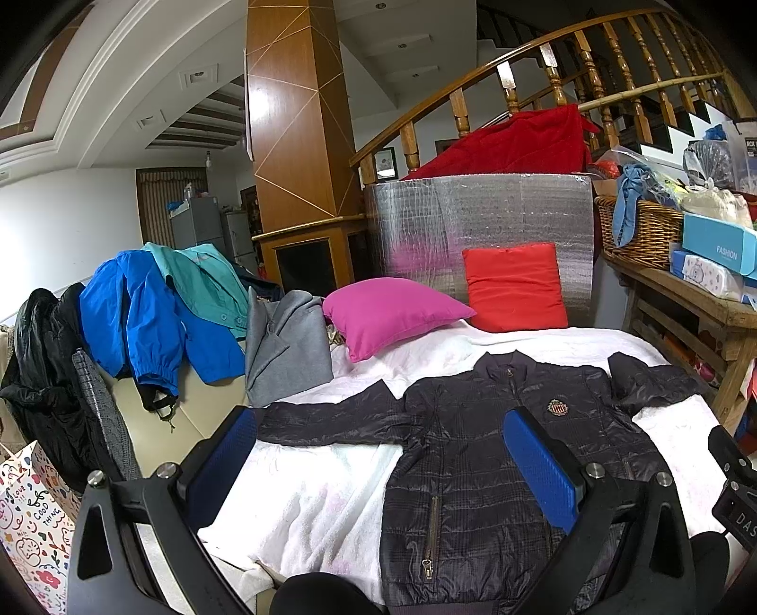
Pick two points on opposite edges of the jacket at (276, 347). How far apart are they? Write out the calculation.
True span ≈ 26.1 cm
Edge pixels: (245, 347), (329, 347)
Span in the image = 329 − 245 = 84 px
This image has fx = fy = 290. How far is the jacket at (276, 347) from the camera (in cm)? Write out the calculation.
Distance from the camera = focal length × true span ÷ span in the image = 290 × 26.1 ÷ 84 = 90.1 cm
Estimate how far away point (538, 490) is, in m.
0.074
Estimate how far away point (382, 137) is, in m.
1.149
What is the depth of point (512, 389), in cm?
61.8
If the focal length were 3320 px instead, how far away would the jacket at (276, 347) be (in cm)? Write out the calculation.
Distance from the camera = focal length × true span ÷ span in the image = 3320 × 26.1 ÷ 84 = 1031.6 cm
